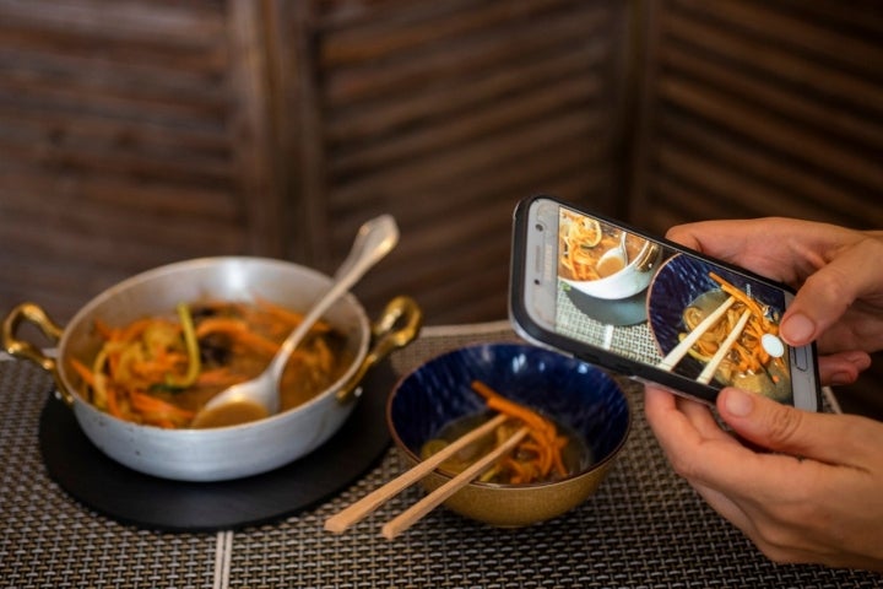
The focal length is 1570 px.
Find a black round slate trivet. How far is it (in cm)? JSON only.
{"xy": [221, 495], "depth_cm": 88.3}
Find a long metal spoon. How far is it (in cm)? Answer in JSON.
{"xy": [267, 382], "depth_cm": 95.4}
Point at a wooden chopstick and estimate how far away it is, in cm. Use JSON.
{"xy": [406, 480], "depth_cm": 80.1}
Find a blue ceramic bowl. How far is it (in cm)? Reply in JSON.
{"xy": [521, 385], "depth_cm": 93.2}
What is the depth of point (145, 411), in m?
0.93
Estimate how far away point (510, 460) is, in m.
0.87
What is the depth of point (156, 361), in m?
0.96
